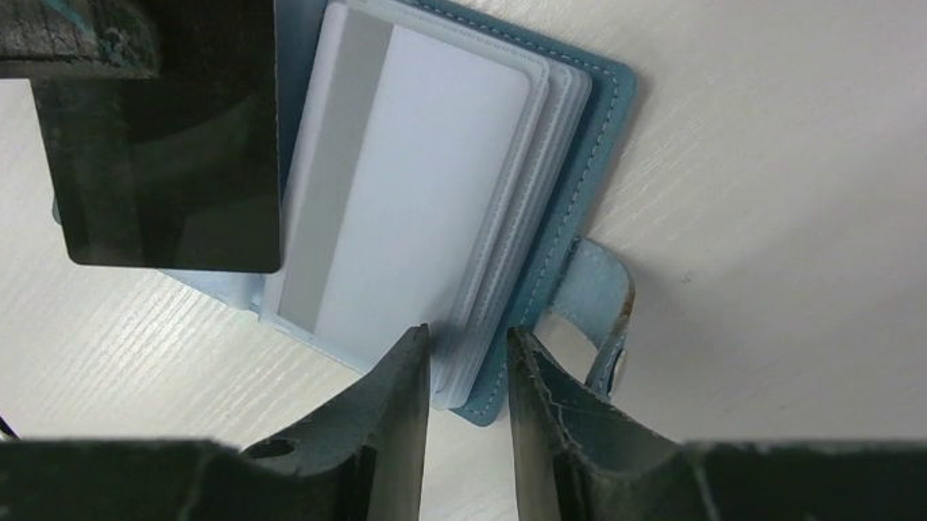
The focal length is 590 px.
- does the gripper need to shift right to line up with the blue card holder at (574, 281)
True or false?
- True
